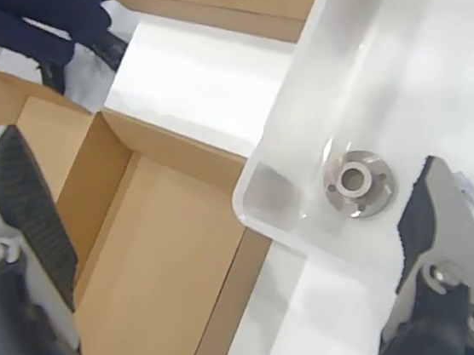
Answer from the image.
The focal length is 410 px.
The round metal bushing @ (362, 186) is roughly 5.5 cm across.
